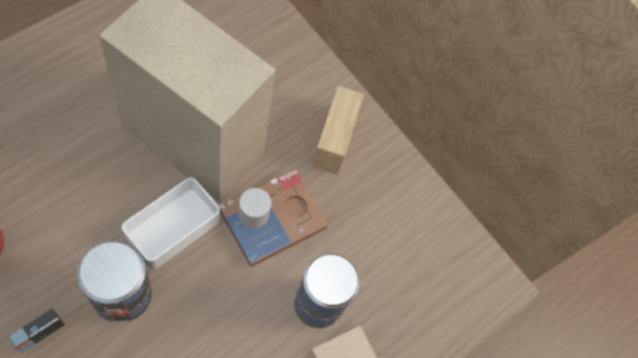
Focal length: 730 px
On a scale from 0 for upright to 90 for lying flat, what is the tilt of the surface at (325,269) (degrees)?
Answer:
90
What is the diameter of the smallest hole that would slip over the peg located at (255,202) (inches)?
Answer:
1.6
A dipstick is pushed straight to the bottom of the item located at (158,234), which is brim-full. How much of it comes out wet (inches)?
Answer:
1.5
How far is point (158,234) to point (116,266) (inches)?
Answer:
5.4
